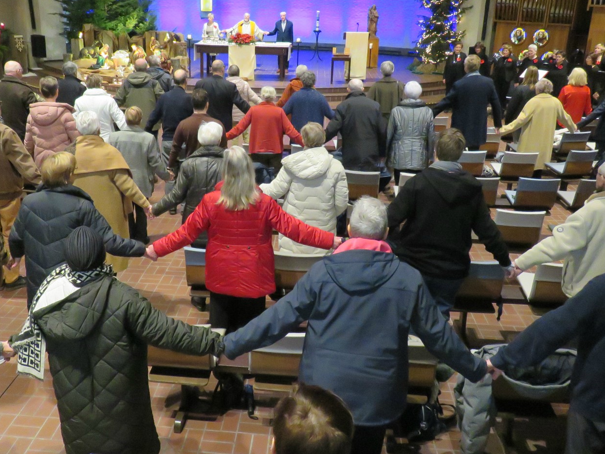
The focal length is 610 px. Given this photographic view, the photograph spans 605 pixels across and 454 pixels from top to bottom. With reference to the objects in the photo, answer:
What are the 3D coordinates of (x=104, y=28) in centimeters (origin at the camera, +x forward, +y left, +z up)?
(1389, 462, 464)

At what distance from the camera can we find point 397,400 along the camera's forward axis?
2458 mm

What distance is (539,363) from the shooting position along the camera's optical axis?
2.70 m

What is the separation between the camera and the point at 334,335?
238 cm

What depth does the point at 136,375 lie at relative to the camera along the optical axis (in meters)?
2.48

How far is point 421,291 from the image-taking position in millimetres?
2396

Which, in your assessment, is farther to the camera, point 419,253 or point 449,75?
point 449,75

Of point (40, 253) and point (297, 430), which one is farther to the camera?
point (40, 253)

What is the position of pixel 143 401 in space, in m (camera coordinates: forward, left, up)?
(2.58, 0.67, -0.73)

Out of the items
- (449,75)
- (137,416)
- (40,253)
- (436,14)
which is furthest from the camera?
(436,14)

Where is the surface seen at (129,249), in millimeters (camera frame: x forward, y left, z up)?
(3572, 1019, -130)

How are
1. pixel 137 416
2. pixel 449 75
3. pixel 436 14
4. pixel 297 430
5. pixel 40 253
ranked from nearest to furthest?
pixel 297 430
pixel 137 416
pixel 40 253
pixel 449 75
pixel 436 14

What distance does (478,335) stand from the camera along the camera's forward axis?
4.62 meters

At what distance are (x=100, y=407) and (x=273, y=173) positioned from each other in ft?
13.3

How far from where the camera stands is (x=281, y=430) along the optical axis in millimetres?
1471

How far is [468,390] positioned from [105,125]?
4289 mm

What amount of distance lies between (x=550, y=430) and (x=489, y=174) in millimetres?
3423

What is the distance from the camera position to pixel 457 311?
4094 mm

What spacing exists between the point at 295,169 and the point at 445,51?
10.5 m

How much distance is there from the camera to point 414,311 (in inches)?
93.9

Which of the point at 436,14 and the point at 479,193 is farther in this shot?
the point at 436,14

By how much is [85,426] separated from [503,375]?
188 centimetres

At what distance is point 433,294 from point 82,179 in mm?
2478
